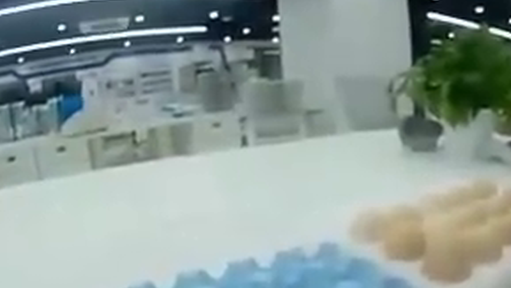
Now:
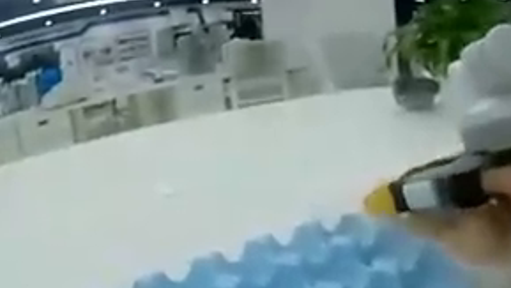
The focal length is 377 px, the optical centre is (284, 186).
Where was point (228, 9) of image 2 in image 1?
[250, 48]
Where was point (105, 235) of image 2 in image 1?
[108, 253]
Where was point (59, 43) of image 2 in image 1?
[81, 72]
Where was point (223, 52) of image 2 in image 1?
[242, 90]
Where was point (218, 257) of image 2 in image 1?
[202, 273]
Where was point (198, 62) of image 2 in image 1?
[218, 100]
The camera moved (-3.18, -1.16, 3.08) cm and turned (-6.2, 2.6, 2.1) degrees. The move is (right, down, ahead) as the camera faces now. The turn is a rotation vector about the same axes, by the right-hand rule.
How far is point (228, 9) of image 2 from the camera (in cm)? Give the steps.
Same point in image 1: (250, 48)
Lens distortion: too large to triangulate
Estimated depth ≈ 515.5 cm
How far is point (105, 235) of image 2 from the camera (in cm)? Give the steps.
Same point in image 1: (108, 253)
Lens distortion: too large to triangulate
Estimated depth ≈ 41.2 cm
